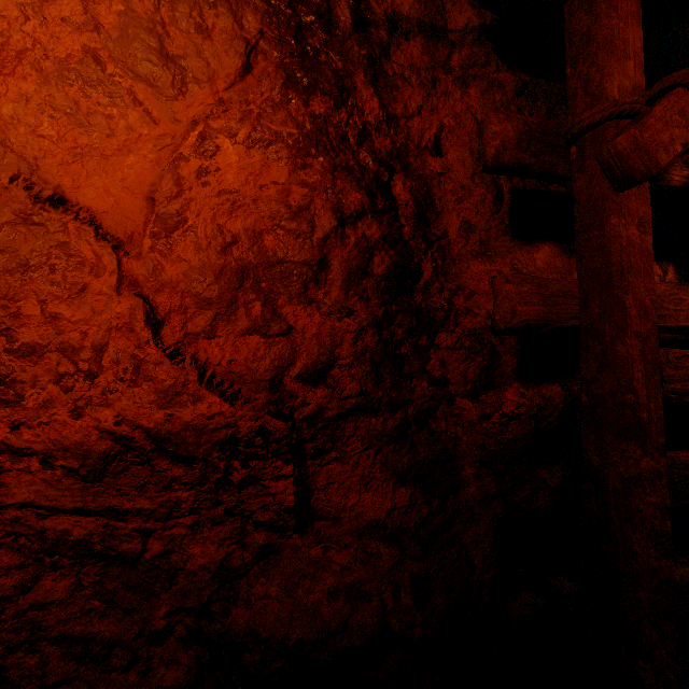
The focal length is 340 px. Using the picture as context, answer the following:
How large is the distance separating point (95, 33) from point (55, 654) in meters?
2.86

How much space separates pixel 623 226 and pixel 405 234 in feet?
2.99

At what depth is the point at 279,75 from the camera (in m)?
1.71

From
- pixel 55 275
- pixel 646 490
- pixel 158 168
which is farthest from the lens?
pixel 158 168

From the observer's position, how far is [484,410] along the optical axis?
183 centimetres

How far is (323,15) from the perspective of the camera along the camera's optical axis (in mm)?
1776

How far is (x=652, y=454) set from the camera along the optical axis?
1.32m

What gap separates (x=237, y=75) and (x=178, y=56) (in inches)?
12.2

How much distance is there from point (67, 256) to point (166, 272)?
45 centimetres

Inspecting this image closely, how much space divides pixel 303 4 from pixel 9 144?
5.10 ft

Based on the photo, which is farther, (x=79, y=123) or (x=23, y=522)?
(x=79, y=123)

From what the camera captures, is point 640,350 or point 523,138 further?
point 523,138

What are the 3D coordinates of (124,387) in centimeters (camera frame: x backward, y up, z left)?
(-142, -18, 91)

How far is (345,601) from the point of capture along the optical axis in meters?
1.65

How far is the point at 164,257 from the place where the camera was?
1.49 meters

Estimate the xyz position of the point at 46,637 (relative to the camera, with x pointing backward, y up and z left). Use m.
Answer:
(-1.52, -1.29, 1.31)

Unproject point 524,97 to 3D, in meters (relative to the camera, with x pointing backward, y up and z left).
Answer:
(-1.99, 1.43, -1.04)

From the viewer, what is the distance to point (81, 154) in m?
1.60

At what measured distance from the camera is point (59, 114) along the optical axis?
5.27 ft

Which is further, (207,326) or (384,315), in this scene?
(384,315)

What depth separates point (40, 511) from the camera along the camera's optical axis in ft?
4.96

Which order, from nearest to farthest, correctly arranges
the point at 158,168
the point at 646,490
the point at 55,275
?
the point at 646,490, the point at 55,275, the point at 158,168

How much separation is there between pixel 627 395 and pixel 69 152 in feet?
8.60
